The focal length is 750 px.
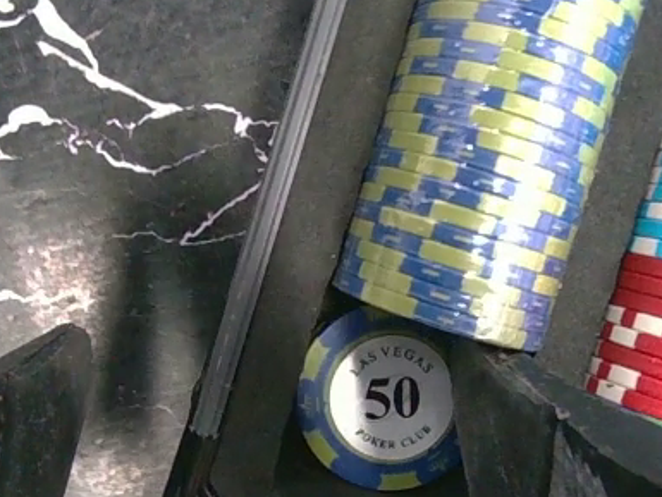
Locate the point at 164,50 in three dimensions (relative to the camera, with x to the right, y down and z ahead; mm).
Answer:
(-40, -48, 179)

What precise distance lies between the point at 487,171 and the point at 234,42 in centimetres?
8.6

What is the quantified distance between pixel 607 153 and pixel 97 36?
0.388 feet

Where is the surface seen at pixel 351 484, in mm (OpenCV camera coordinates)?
(4, 48, 153)

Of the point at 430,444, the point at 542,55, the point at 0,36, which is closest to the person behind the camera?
the point at 542,55

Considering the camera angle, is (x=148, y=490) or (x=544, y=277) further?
(x=148, y=490)

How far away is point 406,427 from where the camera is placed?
15.3cm

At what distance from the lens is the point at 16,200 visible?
17.6 centimetres

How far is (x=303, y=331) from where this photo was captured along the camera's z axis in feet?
0.44

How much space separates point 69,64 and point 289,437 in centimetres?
10.2

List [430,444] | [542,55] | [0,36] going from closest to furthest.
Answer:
[542,55] < [430,444] < [0,36]

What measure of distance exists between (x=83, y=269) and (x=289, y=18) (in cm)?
7.9

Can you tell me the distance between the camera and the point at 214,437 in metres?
0.13

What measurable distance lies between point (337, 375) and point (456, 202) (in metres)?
0.05

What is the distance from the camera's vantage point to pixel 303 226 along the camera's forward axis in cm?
13.4

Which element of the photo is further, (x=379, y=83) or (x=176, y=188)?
(x=176, y=188)

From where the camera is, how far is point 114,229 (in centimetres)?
17.9

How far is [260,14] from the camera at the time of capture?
181mm

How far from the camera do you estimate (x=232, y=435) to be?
135 mm

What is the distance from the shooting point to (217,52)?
180mm

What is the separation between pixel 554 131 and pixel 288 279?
0.05 meters

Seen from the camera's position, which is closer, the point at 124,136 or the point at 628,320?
the point at 628,320

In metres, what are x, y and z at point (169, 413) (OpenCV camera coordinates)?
(-0.040, 0.041, 0.183)
